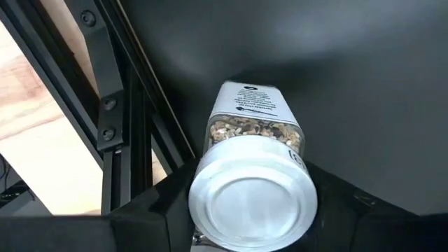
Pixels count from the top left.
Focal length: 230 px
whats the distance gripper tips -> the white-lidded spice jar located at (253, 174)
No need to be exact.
3 cm
